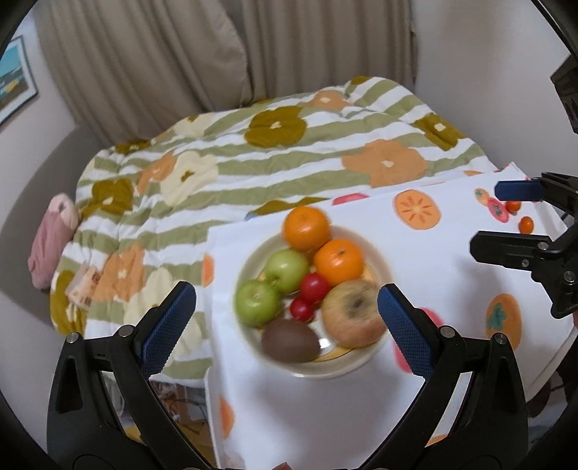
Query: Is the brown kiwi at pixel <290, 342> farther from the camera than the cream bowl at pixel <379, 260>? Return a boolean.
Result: false
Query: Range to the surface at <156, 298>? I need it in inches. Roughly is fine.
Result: 20 in
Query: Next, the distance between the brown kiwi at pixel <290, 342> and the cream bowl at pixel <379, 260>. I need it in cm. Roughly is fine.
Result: 14 cm
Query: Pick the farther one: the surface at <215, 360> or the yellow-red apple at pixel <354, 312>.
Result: the surface at <215, 360>
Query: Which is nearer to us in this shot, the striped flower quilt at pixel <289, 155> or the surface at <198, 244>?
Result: the surface at <198, 244>
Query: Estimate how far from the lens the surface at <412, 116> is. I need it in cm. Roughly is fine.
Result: 81 cm
